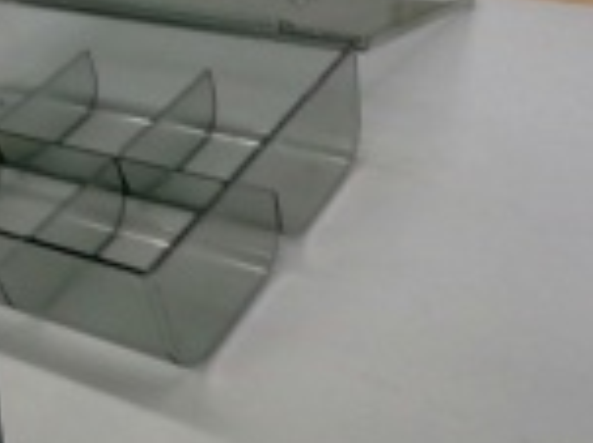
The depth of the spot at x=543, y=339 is 23.8 centimeters.
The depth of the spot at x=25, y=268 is 23.8 centimeters.
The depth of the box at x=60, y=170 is 30.5 centimeters.
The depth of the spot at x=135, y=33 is 33.7 centimeters.
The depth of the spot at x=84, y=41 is 35.0 centimeters.
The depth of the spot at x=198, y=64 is 32.9 centimeters.
